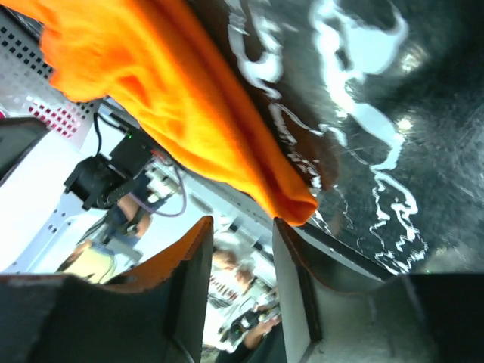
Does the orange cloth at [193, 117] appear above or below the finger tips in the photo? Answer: above
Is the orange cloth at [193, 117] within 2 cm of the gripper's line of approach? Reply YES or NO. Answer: NO
